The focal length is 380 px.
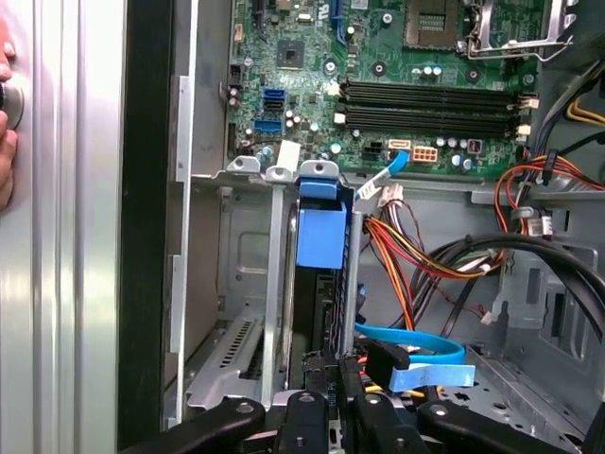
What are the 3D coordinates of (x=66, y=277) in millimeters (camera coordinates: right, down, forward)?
(-218, 43, 343)

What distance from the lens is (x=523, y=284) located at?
270 millimetres

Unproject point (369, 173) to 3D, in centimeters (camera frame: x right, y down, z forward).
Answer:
(5.7, -4.9, 31.9)

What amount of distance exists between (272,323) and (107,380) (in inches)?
10.18

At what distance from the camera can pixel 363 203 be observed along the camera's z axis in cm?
32.0

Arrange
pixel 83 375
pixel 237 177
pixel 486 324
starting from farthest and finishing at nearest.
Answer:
pixel 83 375 → pixel 486 324 → pixel 237 177

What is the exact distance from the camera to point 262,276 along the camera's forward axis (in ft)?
1.10

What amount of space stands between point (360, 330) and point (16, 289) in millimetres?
323

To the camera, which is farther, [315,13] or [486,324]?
[486,324]

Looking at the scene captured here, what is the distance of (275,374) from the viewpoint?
186mm

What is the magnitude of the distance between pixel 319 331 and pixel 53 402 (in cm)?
32.1

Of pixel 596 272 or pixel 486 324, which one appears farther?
pixel 486 324

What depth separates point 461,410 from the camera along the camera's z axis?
0.11 m

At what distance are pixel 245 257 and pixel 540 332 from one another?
0.24 m

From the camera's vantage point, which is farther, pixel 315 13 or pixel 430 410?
pixel 315 13

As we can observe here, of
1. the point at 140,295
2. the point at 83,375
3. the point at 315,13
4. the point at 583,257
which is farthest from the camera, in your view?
the point at 83,375

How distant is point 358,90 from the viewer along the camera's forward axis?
0.985ft

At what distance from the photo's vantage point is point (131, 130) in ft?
0.51

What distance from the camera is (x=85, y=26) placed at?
12.72 inches

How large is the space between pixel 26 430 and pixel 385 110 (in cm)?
44.3

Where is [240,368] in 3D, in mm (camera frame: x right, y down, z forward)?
(-38, 83, 227)

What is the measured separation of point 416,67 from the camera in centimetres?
30.2

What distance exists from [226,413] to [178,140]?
0.11 m
